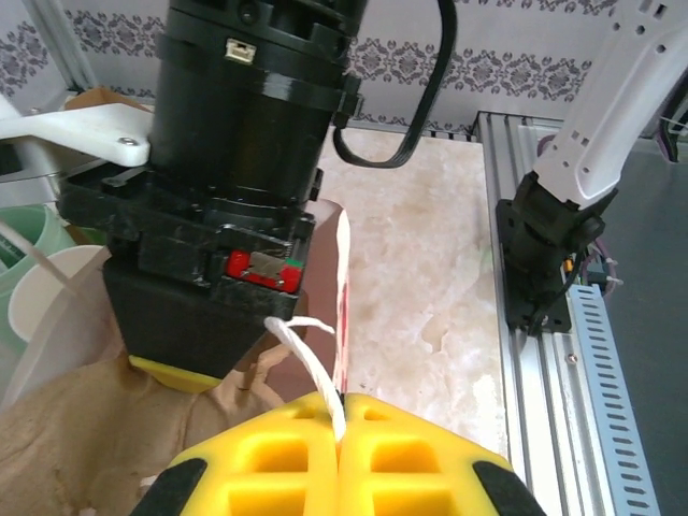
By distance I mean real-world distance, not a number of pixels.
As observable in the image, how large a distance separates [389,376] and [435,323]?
8.6cm

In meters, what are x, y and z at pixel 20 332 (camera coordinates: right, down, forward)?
(-0.222, 0.050, 0.294)

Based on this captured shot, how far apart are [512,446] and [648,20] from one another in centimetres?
36.2

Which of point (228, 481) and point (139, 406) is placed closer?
point (228, 481)

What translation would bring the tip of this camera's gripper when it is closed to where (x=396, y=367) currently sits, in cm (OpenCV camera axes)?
(6.2, 7.8, 35.6)

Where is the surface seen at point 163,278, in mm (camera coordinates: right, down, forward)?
(-58, 6, 141)

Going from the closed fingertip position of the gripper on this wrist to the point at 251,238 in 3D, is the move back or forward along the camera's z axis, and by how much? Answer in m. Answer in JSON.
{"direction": "forward", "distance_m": 0.018}

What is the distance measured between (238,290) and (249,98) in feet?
0.173

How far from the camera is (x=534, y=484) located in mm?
385

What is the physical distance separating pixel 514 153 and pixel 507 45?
0.159 meters

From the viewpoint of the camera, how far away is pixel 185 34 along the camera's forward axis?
0.367ft

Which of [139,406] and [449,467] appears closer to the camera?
[449,467]

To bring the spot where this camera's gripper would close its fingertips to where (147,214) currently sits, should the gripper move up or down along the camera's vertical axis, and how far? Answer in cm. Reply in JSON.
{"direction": "up", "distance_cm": 4.6}

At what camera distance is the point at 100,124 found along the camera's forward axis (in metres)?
0.135

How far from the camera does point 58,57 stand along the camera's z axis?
2.392ft

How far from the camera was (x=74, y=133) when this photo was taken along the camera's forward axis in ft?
0.410

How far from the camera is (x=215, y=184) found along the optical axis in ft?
0.409

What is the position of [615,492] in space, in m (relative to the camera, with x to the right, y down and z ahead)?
(0.255, 0.212, 0.383)

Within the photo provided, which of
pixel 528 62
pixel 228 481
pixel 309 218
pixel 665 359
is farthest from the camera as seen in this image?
pixel 528 62

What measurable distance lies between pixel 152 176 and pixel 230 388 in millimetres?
92

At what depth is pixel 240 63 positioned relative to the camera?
0.111m

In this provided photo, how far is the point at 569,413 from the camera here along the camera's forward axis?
42.4 cm

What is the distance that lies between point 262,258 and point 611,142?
13.56 inches

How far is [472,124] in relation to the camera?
746 mm

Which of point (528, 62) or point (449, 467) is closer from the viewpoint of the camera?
point (449, 467)

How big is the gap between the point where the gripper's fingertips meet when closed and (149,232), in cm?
6.6

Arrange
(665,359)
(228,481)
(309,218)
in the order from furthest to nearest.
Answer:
(665,359) > (309,218) > (228,481)
